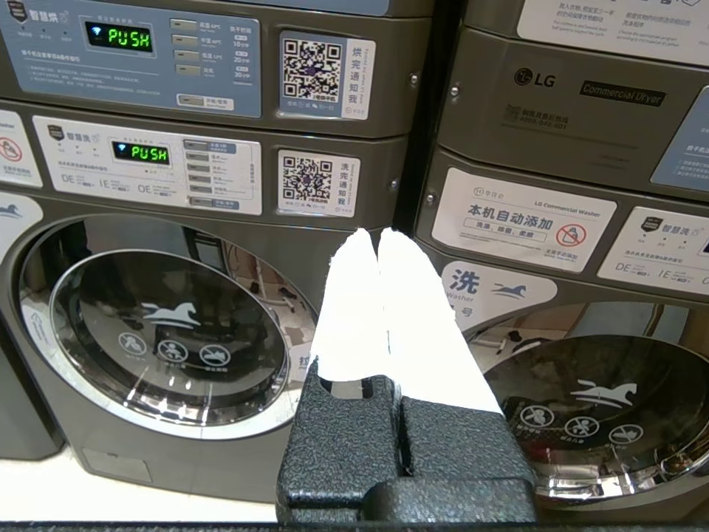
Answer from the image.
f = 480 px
Q: Work out which of the surface at [563, 143] and the surface at [274, 188] is closer to the camera.
A: surface at [563, 143]
Q: Need depth of the surface at [625, 296] from the camera. Answer in mm. Number only.
A: 628
Q: Where along the depth axis is the surface at [631, 318], counting from the camera (mm)? Number only.
A: 654
Q: What is the Euclidean distance between the surface at [631, 318] and the surface at [27, 381] (mm)? Number only.
A: 1182
Q: Where along the depth axis is the surface at [27, 381], counting from the camera (mm)? Number only.
A: 1030
Q: The surface at [628, 81]: more than 1100 mm from the lens or not?
A: no
Q: Along the viewing direction, how far away is the surface at [91, 202] (mm)? Number only.
A: 632
